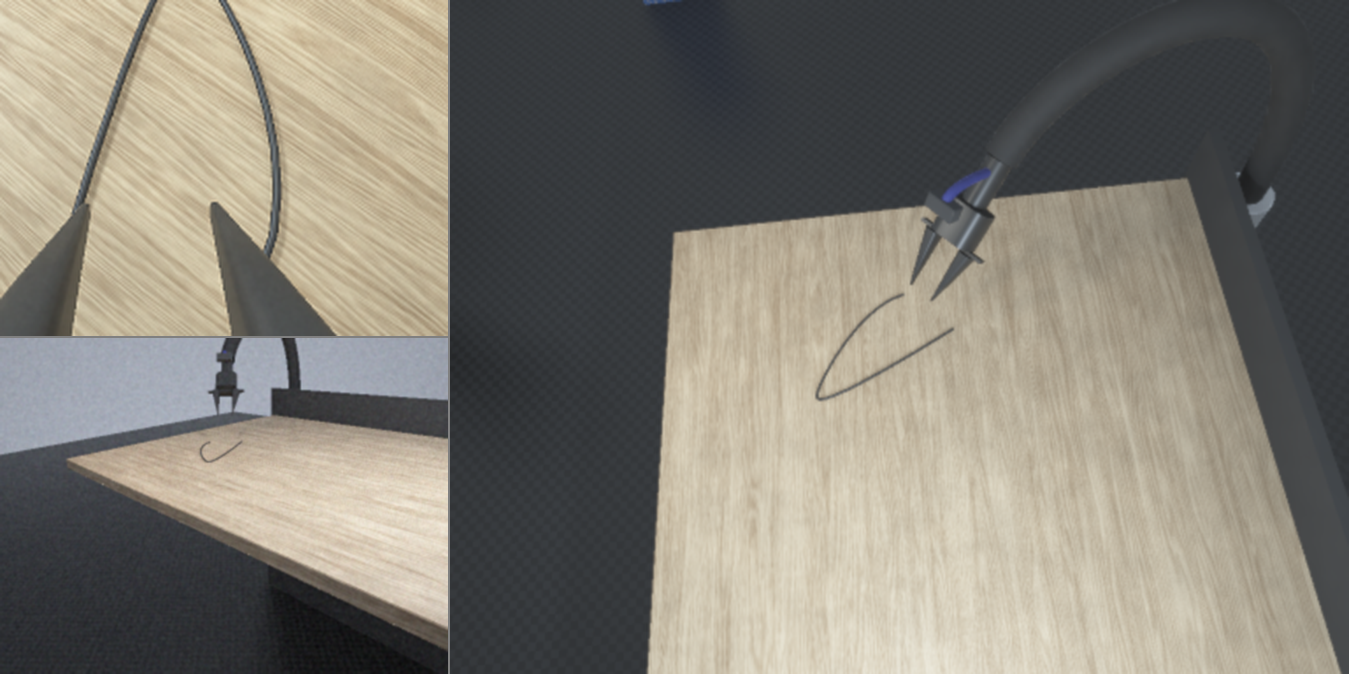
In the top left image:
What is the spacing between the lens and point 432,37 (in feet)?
1.087

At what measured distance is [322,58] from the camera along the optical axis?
31.0 centimetres

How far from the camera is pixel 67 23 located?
29.9cm

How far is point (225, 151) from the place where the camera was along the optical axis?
276 mm

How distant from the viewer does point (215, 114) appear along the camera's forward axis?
28.5cm

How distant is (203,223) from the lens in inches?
10.15

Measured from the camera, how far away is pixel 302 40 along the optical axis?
31.5 cm

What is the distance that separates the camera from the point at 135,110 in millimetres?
279

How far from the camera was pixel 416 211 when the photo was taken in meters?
0.275

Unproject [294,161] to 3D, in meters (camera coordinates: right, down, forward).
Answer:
(0.041, -0.003, 0.278)

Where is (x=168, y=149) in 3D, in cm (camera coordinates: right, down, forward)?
(-3.2, -1.1, 27.2)
